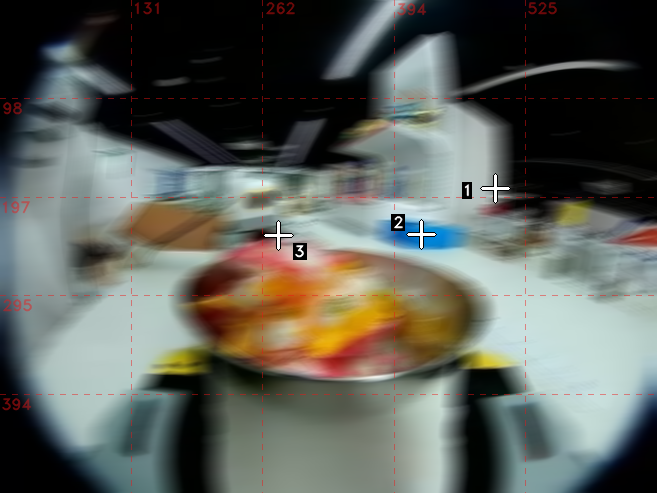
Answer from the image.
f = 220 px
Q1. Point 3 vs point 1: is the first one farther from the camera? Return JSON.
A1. {"result": false}

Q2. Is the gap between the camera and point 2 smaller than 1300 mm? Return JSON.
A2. {"result": true}

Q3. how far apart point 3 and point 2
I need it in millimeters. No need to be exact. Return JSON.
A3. {"result_mm": 612}

